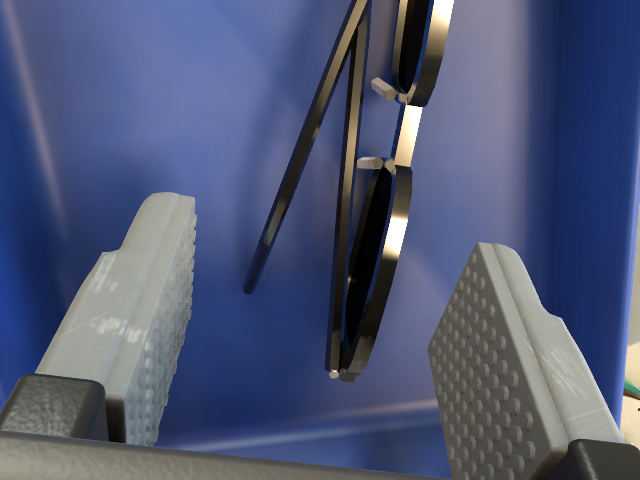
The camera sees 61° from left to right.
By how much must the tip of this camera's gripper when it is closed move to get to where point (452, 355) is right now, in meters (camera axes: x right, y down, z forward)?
(0.030, 0.017, -0.006)

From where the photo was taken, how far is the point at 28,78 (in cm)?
15.4

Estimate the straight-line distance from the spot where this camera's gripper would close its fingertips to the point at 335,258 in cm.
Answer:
1.2

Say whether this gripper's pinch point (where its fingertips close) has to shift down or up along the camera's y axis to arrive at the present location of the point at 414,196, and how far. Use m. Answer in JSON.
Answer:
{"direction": "up", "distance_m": 0.024}

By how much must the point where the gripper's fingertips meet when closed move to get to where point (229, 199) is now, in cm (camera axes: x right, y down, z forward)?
(-2.9, -2.2, 3.7)

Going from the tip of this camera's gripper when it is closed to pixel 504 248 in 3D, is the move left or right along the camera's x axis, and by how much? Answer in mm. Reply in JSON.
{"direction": "right", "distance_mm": 40}

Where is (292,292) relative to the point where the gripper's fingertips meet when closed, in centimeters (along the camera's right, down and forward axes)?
(-1.0, 0.8, 4.7)

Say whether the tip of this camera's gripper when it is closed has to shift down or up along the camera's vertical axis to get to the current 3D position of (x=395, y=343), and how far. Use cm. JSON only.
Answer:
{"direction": "down", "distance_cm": 2.6}

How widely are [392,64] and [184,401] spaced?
0.131 metres

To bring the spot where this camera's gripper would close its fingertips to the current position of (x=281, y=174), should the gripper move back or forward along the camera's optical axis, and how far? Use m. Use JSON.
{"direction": "forward", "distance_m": 0.035}

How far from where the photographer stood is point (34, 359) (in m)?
0.155

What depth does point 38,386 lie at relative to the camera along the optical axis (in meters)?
0.072

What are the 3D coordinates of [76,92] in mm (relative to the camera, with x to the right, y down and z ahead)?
(-71, -43, 156)

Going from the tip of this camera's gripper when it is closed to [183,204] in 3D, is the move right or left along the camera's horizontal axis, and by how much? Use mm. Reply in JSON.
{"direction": "left", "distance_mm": 30}

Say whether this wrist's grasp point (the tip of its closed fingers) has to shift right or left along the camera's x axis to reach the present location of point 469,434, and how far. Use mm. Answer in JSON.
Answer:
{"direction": "right", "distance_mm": 30}

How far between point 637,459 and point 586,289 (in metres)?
0.084

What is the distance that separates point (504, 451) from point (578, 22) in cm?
11.4

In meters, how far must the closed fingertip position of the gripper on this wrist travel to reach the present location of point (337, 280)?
0.011

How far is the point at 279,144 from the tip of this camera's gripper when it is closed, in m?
0.052

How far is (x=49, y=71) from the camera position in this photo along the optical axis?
0.154 metres
